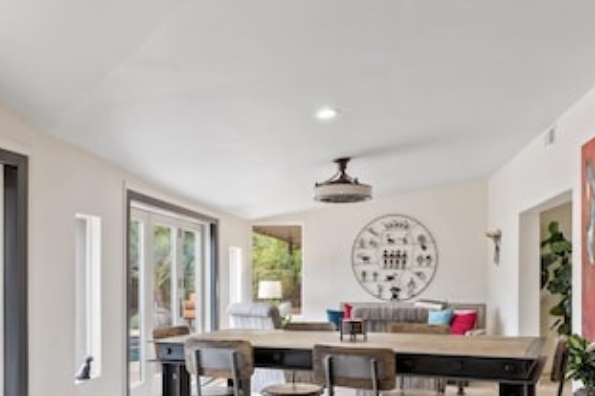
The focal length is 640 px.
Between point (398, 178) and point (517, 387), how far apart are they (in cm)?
598

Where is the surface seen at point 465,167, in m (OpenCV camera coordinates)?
(2.14, -0.37, 8.09)

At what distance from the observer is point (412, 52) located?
365 cm

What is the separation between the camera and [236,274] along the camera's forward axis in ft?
31.7

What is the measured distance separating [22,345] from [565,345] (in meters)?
2.89

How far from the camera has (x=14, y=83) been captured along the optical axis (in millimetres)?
3348

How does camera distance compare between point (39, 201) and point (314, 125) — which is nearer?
point (39, 201)

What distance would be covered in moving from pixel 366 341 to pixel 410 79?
1.82m

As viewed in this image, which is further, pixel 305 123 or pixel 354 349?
pixel 305 123

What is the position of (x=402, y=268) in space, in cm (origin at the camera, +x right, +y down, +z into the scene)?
(168, 113, 999)

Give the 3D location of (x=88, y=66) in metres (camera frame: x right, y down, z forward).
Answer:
(-0.99, -0.62, 3.26)

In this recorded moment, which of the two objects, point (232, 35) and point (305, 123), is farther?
point (305, 123)

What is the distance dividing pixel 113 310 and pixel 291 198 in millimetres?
3692

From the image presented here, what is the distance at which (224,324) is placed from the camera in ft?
28.4

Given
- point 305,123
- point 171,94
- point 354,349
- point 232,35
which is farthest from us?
point 305,123

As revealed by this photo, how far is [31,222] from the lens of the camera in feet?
12.6

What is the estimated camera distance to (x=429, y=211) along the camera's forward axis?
996 cm

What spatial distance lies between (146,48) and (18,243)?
54.1 inches

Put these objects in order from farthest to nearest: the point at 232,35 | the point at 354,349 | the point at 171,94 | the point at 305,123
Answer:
the point at 305,123 > the point at 171,94 > the point at 232,35 > the point at 354,349

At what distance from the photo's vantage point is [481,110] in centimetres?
513

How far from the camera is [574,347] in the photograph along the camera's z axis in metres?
3.51

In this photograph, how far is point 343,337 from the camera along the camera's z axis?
10.4ft

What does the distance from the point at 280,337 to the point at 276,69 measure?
1.49m
